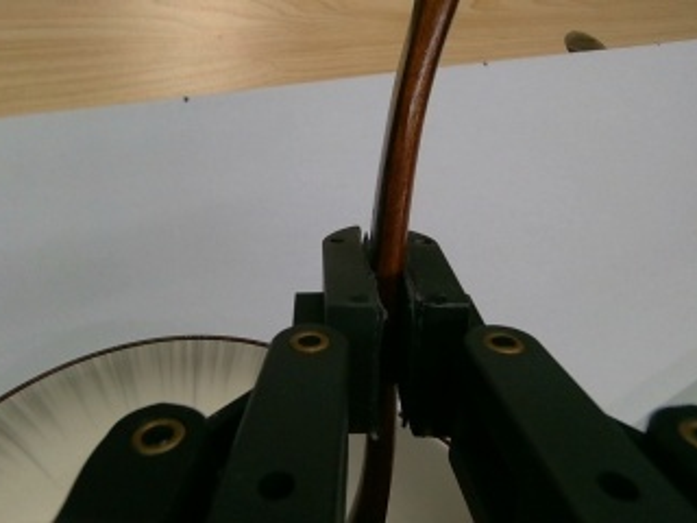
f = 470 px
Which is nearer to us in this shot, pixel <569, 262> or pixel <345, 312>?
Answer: Pixel <345, 312>.
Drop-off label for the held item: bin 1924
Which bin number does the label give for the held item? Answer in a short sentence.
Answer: The label says the held item goes in bin 1924.
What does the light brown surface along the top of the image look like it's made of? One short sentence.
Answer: It looks like wood or a wood-grain laminate.
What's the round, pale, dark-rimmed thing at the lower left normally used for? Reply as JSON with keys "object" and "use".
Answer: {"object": "plate or bowl", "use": "holding or serving food"}
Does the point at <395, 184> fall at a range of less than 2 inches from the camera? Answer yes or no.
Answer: No
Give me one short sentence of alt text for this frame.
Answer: A black two-fingered gripper holds a thin, curved brown object above a white surface.
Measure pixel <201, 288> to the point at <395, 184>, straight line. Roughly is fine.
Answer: That's roughly 5 inches.
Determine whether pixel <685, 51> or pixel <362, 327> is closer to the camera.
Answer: Pretty sure it's pixel <362, 327>.
